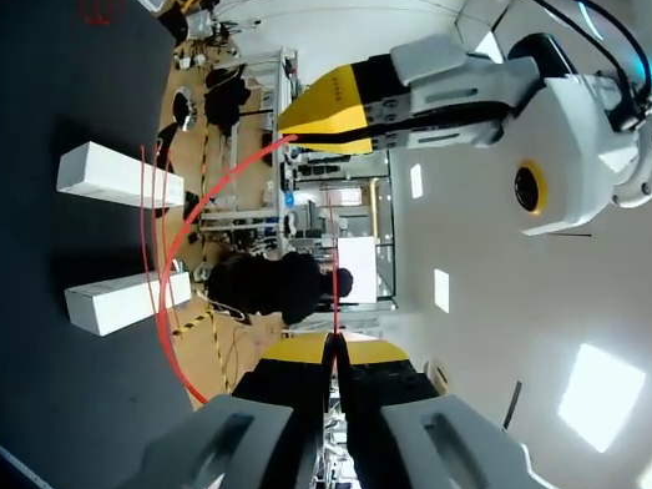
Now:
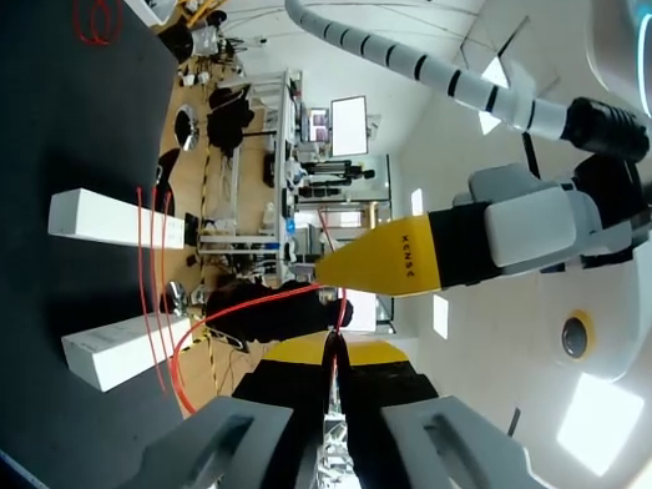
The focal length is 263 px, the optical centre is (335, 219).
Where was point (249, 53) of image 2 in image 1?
[244, 34]
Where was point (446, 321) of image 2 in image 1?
[448, 295]
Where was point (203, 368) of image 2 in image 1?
[207, 346]
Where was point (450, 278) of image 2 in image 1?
[368, 97]
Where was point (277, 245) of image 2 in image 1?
[277, 218]
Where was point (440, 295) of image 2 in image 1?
[440, 268]
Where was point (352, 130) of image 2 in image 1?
hidden
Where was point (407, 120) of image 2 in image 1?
hidden
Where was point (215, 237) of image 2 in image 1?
[215, 214]
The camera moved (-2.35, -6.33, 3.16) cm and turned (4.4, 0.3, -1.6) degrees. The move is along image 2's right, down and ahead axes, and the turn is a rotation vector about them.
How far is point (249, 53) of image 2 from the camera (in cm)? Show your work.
In image 1: (244, 34)
Lens distortion: too large to triangulate
Depth by eye ≈ 247.0 cm
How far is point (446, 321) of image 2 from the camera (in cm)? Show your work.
In image 1: (448, 295)
Lens distortion: too large to triangulate
Depth by eye ≈ 327.0 cm
